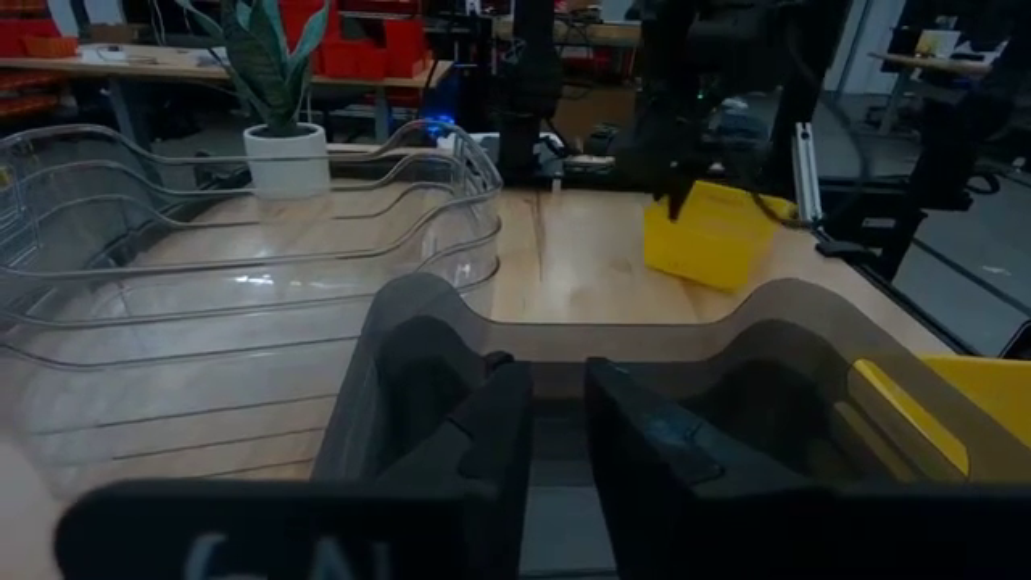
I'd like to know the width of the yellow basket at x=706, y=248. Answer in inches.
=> 4.8 inches
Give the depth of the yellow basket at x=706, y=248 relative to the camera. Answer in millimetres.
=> 515 millimetres
